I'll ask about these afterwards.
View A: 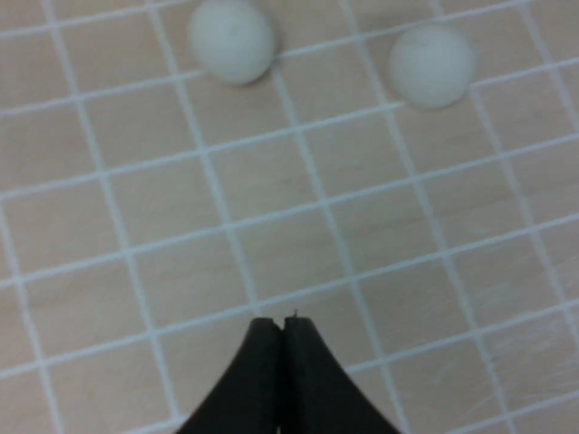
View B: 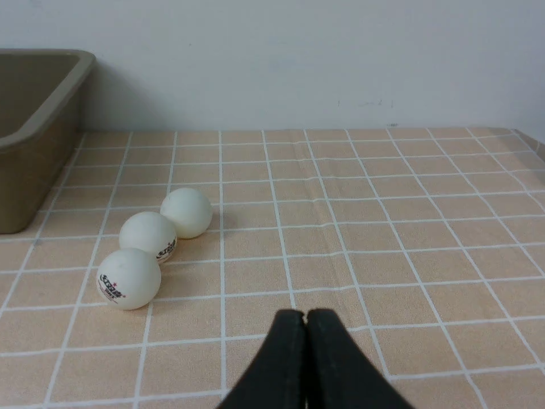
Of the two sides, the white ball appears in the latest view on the left.
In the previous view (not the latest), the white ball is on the right.
